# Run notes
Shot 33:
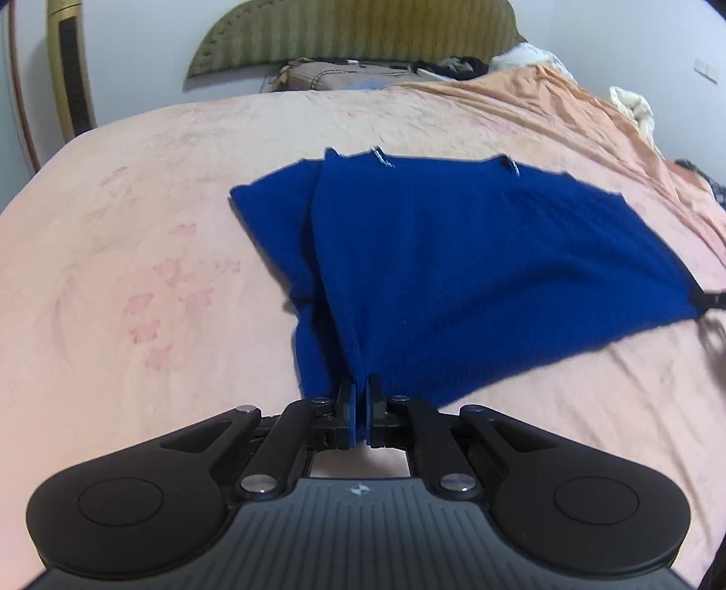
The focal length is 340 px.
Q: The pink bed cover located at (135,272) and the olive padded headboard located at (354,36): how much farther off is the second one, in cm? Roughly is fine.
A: 94 cm
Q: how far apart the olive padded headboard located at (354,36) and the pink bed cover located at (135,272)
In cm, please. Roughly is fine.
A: 147 cm
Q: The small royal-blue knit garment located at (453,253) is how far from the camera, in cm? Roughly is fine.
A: 23 cm
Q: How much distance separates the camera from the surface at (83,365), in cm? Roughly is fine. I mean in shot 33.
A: 15 cm
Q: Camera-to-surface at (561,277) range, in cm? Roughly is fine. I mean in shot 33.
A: 23 cm
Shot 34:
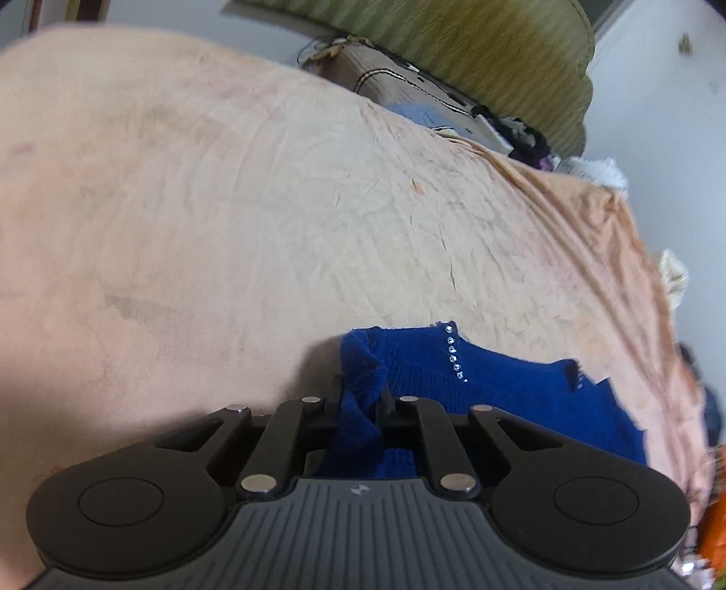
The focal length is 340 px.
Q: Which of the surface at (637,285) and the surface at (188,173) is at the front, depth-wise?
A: the surface at (188,173)
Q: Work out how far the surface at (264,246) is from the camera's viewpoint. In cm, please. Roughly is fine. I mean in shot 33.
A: 23 cm
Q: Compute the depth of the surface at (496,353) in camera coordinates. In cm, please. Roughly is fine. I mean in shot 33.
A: 18 cm
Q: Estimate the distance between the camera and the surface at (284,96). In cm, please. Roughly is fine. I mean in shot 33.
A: 55 cm
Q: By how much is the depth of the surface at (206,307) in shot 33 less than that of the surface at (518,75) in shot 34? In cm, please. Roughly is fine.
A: 96 cm
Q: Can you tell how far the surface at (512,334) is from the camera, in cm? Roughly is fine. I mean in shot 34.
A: 27 cm
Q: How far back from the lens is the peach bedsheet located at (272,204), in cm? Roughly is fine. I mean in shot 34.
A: 21 cm
